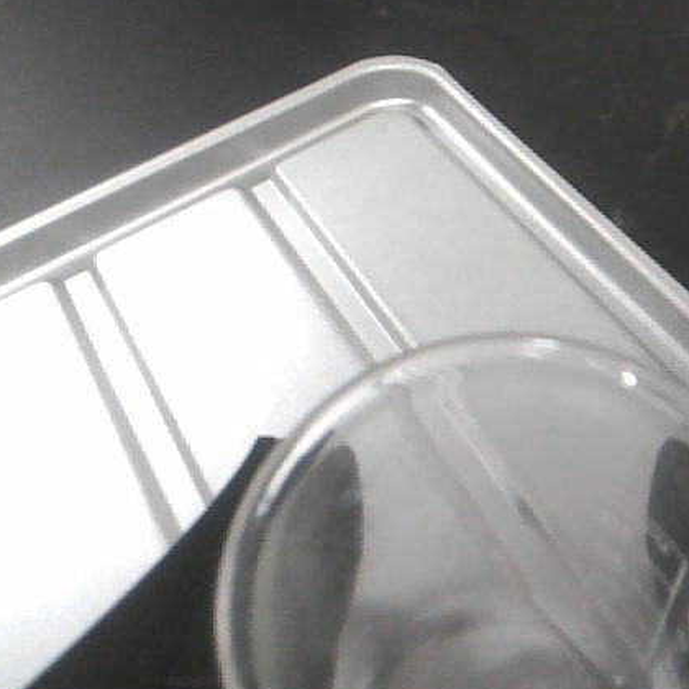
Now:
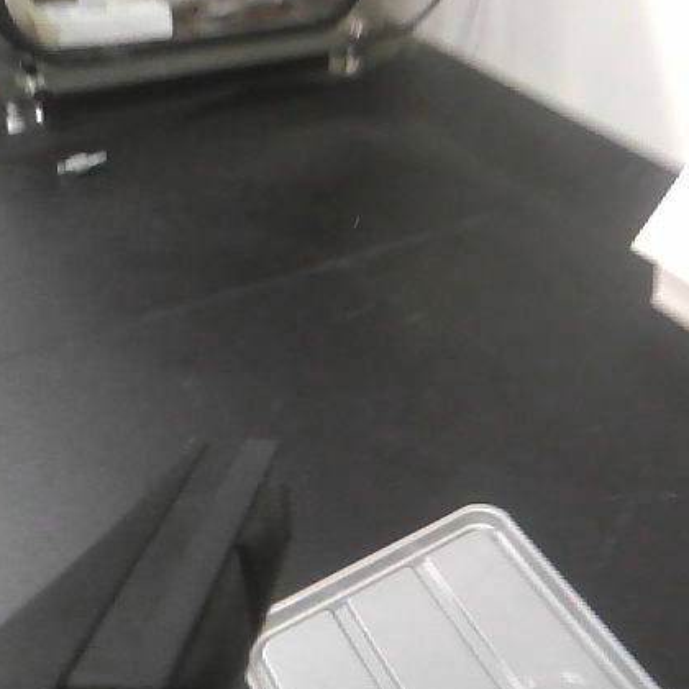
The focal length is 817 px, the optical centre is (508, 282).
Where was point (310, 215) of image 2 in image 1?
out of view
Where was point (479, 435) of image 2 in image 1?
out of view
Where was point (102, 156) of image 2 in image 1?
out of view
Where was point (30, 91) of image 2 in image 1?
out of view
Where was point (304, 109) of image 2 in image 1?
out of view
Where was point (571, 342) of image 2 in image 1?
out of view
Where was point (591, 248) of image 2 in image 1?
out of view
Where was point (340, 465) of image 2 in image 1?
[136, 21]
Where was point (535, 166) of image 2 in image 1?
out of view
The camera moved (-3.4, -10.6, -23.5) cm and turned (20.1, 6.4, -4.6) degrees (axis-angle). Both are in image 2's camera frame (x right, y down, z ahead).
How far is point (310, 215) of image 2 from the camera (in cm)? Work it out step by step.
Same point in image 1: out of view, so can't triangulate
Depth by eye ≈ 71.9 cm
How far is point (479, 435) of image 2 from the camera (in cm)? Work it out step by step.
Same point in image 1: out of view, so can't triangulate
Depth by eye ≈ 50.0 cm
